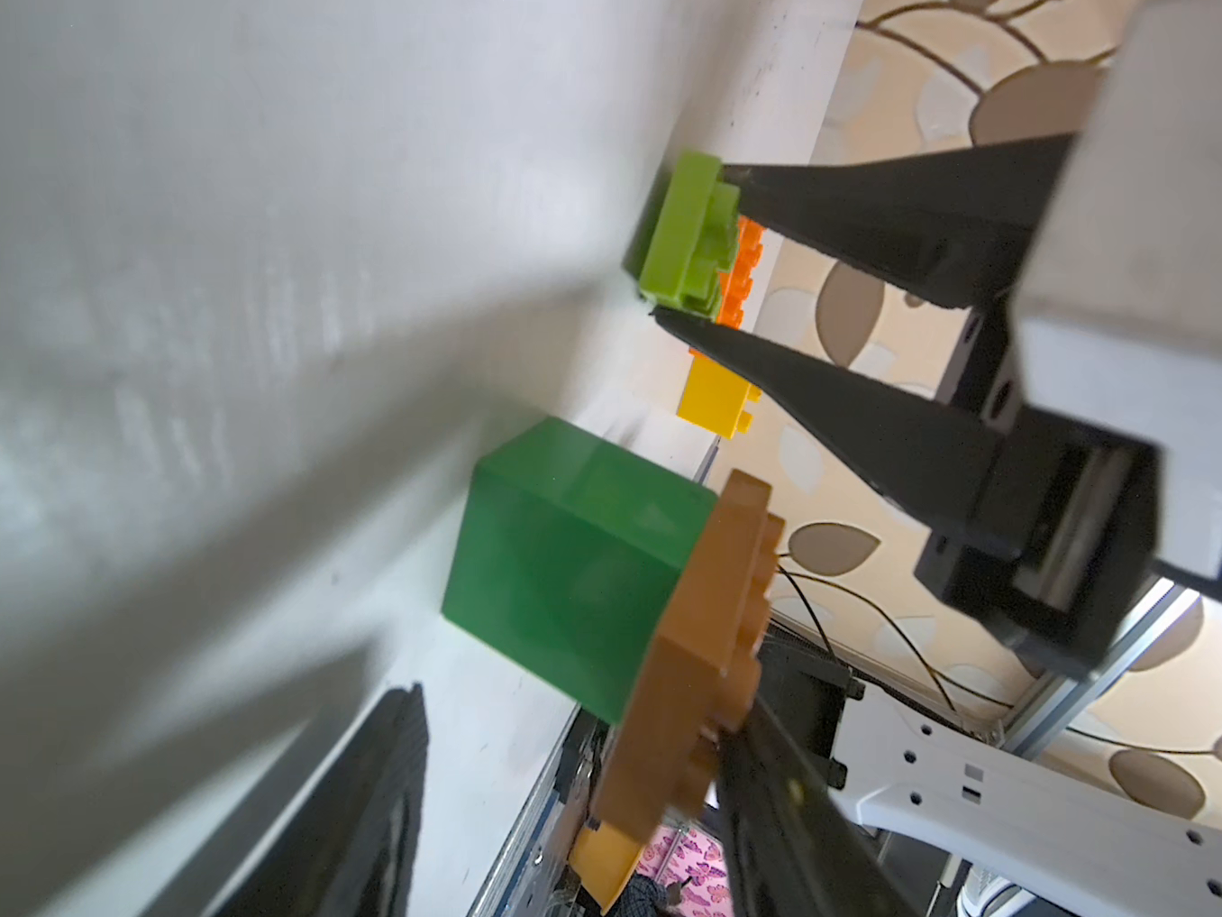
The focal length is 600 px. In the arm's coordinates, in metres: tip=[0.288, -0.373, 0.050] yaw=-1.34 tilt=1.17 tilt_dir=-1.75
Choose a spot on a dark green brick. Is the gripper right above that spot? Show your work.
Dark green brick: pixel (573, 563)
Going straight down, the gripper lands at: (412, 632)
Gap right in the image ≈ 0.018 m
Gap up in the image ≈ 0.010 m
Image right, in the arm's axes = (cos(yaw), sin(yaw)) = (cos(-1.34), sin(-1.34)) = (0.229, -0.973)
Image up, in the arm's axes = (-sin(yaw), cos(yaw)) = (0.973, 0.229)
Move = gap right × image right + gap up × image up = 0.018 × (0.229, -0.973) + 0.010 × (0.973, 0.229) = (0.014, -0.015) m
Target = tip + move = (0.288, -0.373) + (0.014, -0.015) = (0.302, -0.388) m
Distance to move = √(0.014² + (-0.015)²) = 0.021 m
Lined up (within 0.02 m)? 0.021 ≥ 0.02, so no
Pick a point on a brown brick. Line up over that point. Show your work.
Brown brick: pixel (695, 663)
Going straight down, the gripper lands at: (412, 632)
Gap right in the image ≈ 0.006 m
Gap up in the image ≈ 0.028 m (measured in the arm's xy plane; from this camera angle, the point appears below the landing spot)
Image right, in the arm's axes = (cos(yaw), sin(yaw)) = (cos(-1.34), sin(-1.34)) = (0.229, -0.973)
Image up, in the arm's axes = (-sin(yaw), cos(yaw)) = (0.973, 0.229)
Move = gap right × image right + gap up × image up = 0.006 × (0.229, -0.973) + 0.028 × (0.973, 0.229) = (0.029, 0.001) m
Target = tip + move = (0.288, -0.373) + (0.029, 0.001) = (0.317, -0.372) m
Distance to move = √(0.029² + 0.001²) = 0.029 m
Already lined up (within 0.02 m)? 0.029 ≥ 0.02, so no
